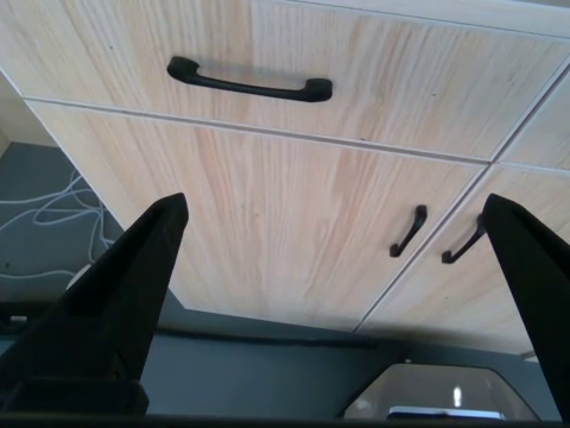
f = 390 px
* **depth separation the surface at (x=382, y=52) to the drawers @ (x=285, y=155):** 125 millimetres
* **the surface at (x=234, y=403) camera depth:** 974 millimetres
* **the surface at (x=157, y=32) camera range:** 291 millimetres
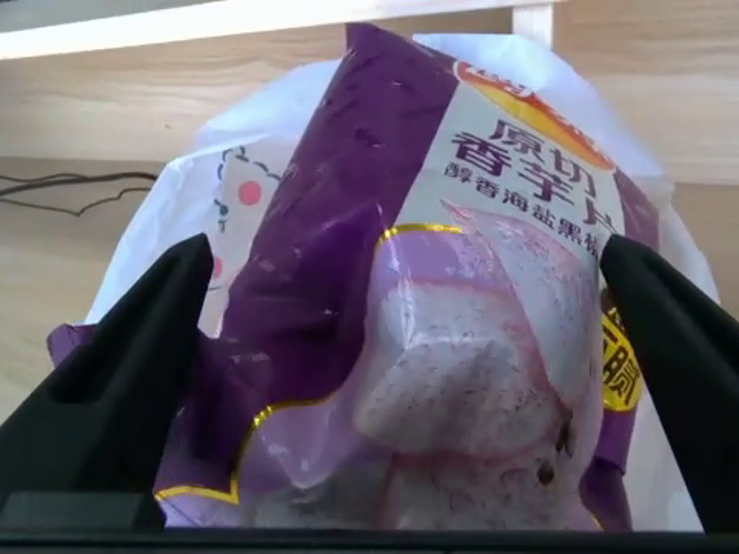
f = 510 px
* **depth separation the surface at (x=70, y=257) to the surface at (x=173, y=137):** 103 millimetres
* **the surface at (x=127, y=119) camera depth:** 586 millimetres
* **the surface at (x=136, y=153) camera range:** 615 millimetres
